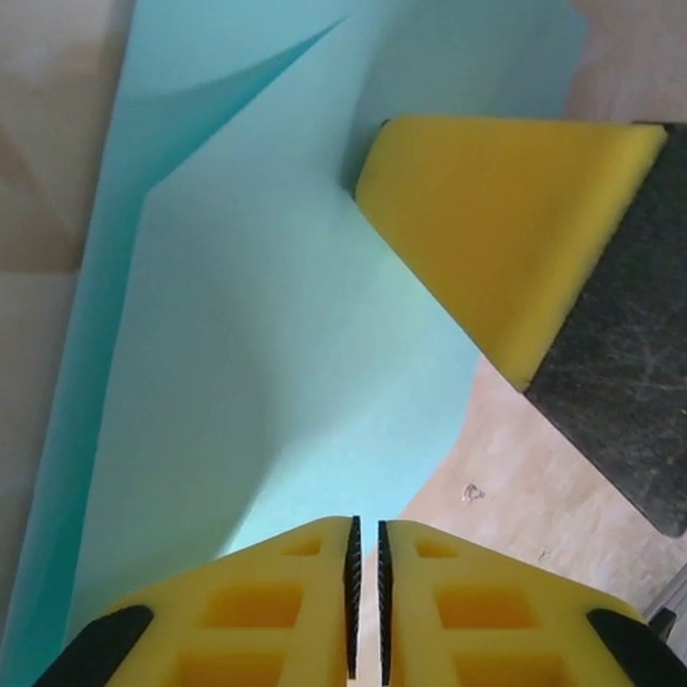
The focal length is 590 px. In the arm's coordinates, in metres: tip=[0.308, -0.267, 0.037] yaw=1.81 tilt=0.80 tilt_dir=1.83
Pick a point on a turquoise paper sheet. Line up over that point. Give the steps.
Turquoise paper sheet: pixel (287, 387)
Spot straight below the gripper: (283, 482)
Error right in the image: about 0.003 m
Error up in the image: about 0.019 m
Image right, in the arm's axes = (cos(yaw), sin(yaw)) = (cos(1.81), sin(1.81)) = (-0.237, 0.972)
Image up, in the arm's axes = (-sin(yaw), cos(yaw)) = (-0.972, -0.237)
Move = error right * image right + error up * image up = 0.003 * (-0.237, 0.972) + 0.019 * (-0.972, -0.237) = (-0.019, -0.002) m
Goal = tip + move = (0.308, -0.267) + (-0.019, -0.002) = (0.289, -0.269) m
Length of the move = sqrt((-0.019)^2 + (-0.002)^2) = 0.019 m
Lined up before moving (within 0.02 m)? 0.019 < 0.02, so yes
